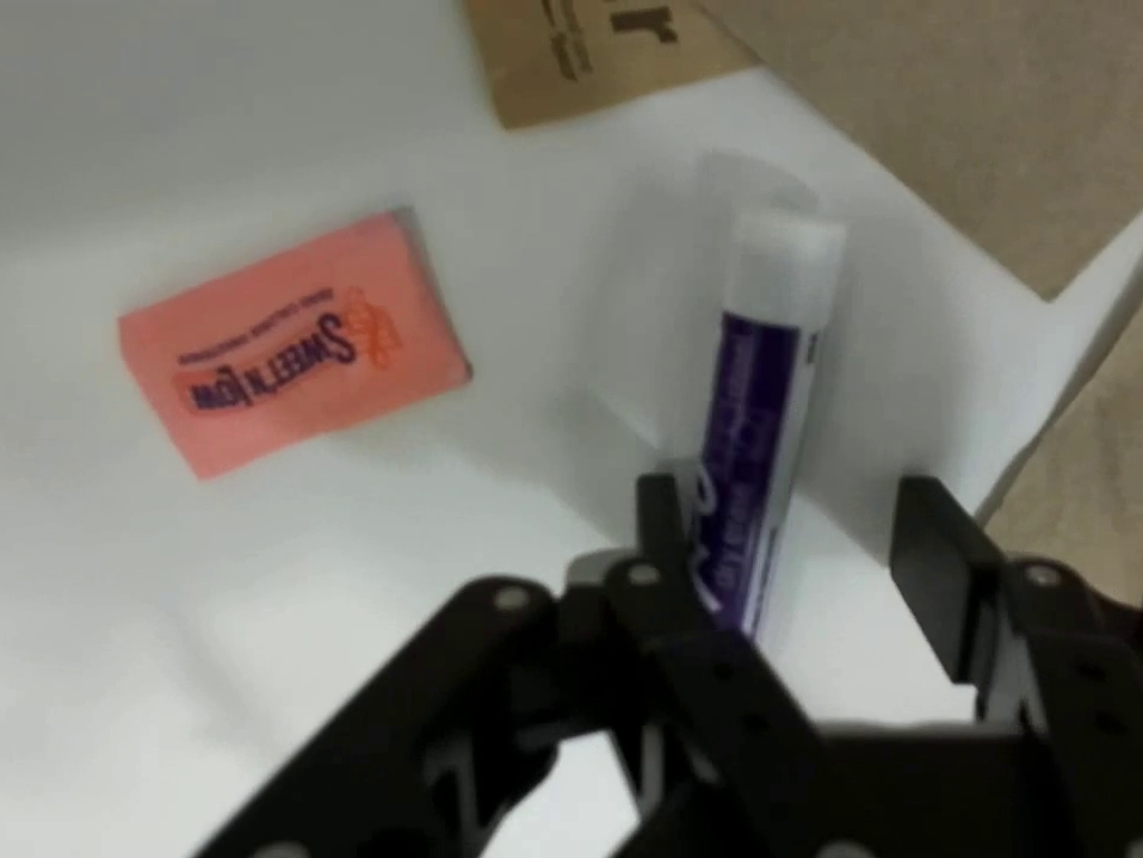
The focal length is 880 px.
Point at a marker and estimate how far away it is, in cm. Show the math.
Position in the image: (753, 427)
Opposite edges: (707, 411), (802, 429)
Size in pixels = sqrt((802 - 707)**2 + (429 - 411)**2) = 97 px
Actual size ~ 1.8 cm
Distance from the camera = focal length * actual size / size in pixels = 880 * 1.8 / 97 = 16.3 cm
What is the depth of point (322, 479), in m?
0.17
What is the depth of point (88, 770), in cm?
20.2
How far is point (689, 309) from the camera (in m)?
0.16
